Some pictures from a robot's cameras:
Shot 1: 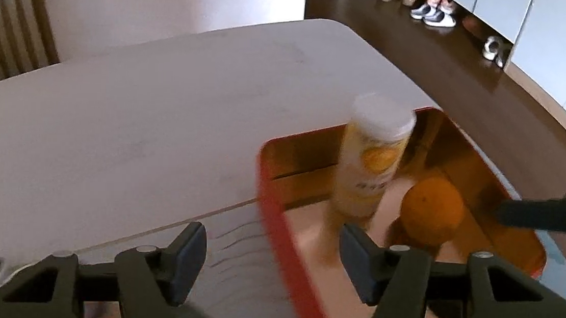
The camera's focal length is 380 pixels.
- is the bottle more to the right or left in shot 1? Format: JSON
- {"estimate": "right"}
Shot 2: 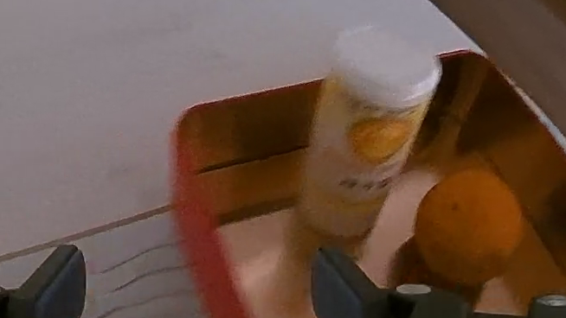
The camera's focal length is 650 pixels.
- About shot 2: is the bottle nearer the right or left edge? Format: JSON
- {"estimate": "right"}
